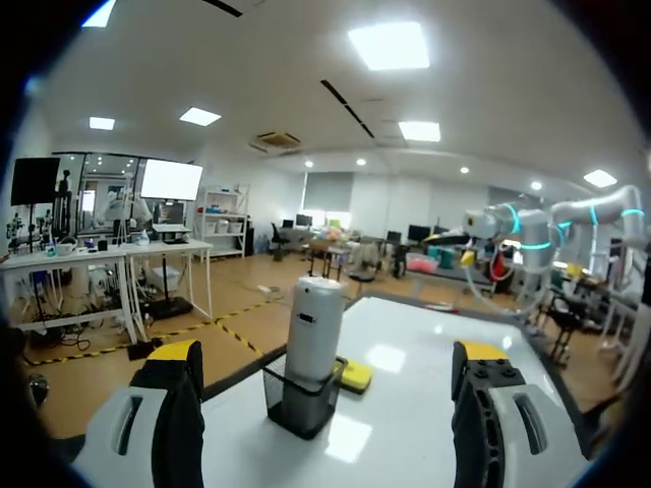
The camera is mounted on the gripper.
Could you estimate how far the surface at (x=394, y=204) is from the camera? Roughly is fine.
approx. 16 ft
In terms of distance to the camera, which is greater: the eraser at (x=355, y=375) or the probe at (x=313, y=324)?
the eraser
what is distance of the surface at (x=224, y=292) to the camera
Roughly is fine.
approx. 8 ft
